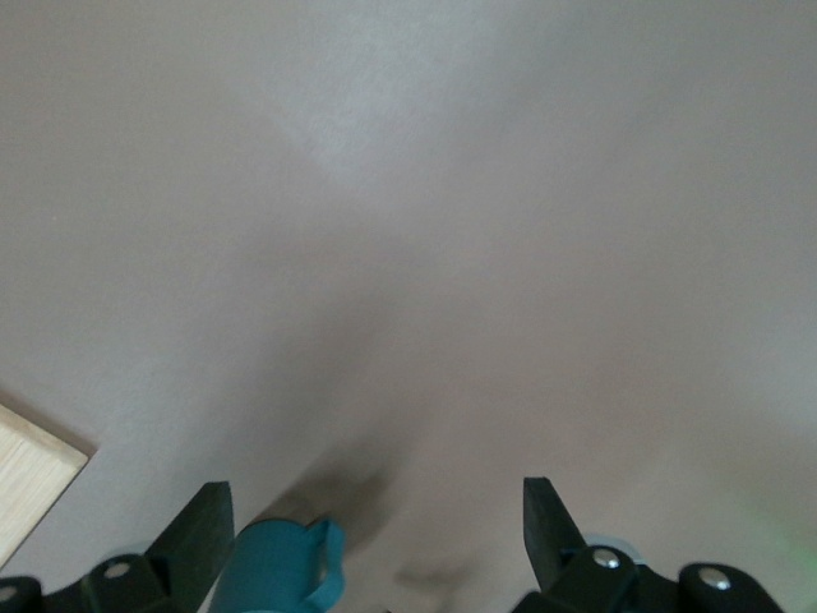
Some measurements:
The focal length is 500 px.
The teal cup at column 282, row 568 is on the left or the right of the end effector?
Left, judging by the image.

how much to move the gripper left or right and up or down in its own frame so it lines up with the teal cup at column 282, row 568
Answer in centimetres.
Go 7.7 cm to the left and 14.0 cm down.

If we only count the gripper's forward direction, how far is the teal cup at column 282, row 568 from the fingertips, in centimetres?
About 16.2 cm along the axis.

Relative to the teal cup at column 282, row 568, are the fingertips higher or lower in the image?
The fingertips are higher in the image.

